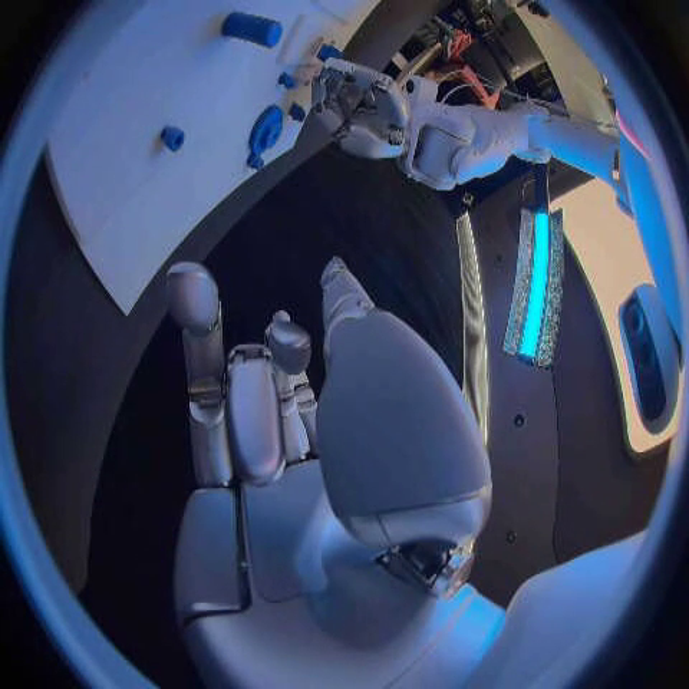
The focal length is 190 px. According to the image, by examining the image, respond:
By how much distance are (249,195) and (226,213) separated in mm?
70

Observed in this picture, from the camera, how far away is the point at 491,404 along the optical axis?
1.26 m

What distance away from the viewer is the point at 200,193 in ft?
0.54

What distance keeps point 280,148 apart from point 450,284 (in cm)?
185.4

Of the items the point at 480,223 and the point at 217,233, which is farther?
the point at 480,223

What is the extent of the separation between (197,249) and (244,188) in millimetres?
119

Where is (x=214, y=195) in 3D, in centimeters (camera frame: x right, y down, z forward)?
(-16.6, -15.9, 19.9)

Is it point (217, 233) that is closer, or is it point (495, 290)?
point (217, 233)

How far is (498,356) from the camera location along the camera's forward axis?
1.35 meters

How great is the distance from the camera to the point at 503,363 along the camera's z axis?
1296 mm

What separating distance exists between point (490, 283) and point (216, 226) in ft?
7.66

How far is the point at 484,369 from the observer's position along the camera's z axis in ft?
4.66

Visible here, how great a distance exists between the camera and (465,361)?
1.60m

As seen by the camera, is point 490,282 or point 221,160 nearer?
point 221,160

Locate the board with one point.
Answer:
(144, 188)

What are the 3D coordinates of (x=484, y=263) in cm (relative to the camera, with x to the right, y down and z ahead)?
(168.7, -76.3, 183.4)

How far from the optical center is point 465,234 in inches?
89.32

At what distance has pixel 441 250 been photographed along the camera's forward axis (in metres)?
1.75
